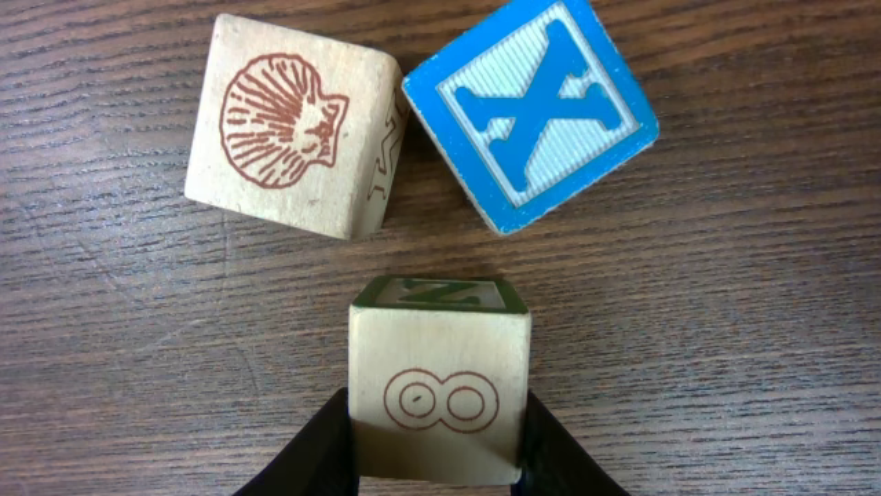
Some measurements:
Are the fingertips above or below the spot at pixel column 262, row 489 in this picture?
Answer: above
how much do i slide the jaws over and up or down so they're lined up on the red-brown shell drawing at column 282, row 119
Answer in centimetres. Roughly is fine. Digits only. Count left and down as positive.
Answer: [2, -6]
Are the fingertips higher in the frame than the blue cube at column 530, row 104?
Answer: no
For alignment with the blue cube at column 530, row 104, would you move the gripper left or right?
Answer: right
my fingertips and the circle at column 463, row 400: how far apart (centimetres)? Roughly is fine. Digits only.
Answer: 2
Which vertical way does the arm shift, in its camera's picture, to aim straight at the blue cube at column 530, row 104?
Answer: up
